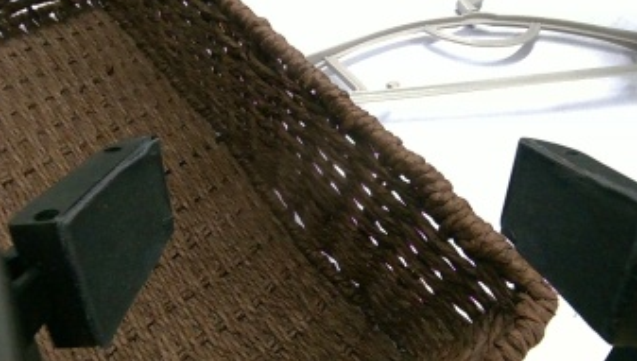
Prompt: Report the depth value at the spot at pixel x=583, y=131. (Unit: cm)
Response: 34.2

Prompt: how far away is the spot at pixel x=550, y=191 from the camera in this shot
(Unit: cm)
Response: 8.4

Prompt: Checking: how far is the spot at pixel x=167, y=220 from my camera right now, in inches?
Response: 3.7

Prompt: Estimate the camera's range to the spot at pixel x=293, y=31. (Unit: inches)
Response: 14.3

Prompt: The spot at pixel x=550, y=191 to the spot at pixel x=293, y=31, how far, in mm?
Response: 317

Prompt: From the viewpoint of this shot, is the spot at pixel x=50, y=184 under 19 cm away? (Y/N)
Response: N

